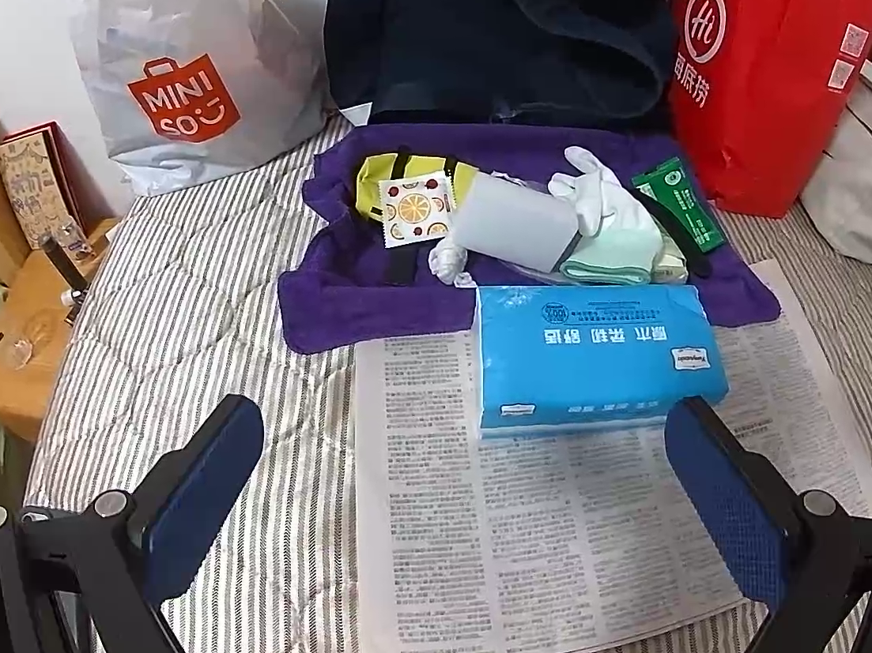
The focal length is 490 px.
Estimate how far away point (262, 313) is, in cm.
36.1
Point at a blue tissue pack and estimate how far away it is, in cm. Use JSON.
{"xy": [571, 359], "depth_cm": 27.2}
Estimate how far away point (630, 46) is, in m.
0.404
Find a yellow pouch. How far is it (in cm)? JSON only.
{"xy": [377, 167], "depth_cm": 42.5}
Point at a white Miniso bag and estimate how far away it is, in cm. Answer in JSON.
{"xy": [201, 81], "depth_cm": 35.8}
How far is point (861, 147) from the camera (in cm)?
37.7
